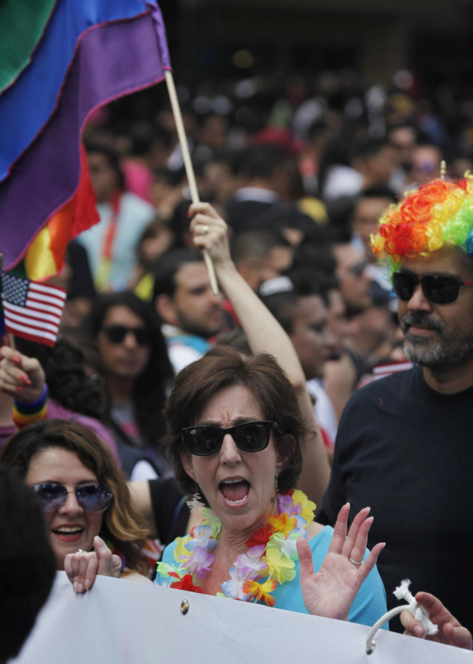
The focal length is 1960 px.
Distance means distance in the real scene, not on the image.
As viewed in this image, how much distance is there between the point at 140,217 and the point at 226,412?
10610mm

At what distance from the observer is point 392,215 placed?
23.6 feet

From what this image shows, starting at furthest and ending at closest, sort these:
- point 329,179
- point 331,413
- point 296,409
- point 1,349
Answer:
point 329,179 → point 331,413 → point 1,349 → point 296,409

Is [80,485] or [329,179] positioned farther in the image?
[329,179]

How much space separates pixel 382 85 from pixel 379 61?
334 cm

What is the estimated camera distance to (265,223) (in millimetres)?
15531

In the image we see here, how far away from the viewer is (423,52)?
51750 millimetres

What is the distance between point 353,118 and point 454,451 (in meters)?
24.0

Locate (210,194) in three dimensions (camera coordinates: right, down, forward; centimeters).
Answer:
(-22, -114, 1631)

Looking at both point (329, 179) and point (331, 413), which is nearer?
point (331, 413)

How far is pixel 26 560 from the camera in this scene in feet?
11.2

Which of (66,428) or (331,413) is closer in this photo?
(66,428)

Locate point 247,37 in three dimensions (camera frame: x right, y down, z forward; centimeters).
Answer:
(27, -731, 4878)

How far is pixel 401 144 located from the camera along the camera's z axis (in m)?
24.7

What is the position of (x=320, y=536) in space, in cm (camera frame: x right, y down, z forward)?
(25, 60, 579)

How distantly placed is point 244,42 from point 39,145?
41.0m

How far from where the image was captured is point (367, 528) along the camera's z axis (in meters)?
4.95

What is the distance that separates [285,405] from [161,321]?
520 centimetres

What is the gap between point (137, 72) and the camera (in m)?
8.30

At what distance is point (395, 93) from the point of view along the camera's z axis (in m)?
33.3

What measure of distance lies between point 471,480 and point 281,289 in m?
4.80

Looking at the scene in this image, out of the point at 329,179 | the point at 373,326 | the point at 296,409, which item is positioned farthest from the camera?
the point at 329,179

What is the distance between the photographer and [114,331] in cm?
1079
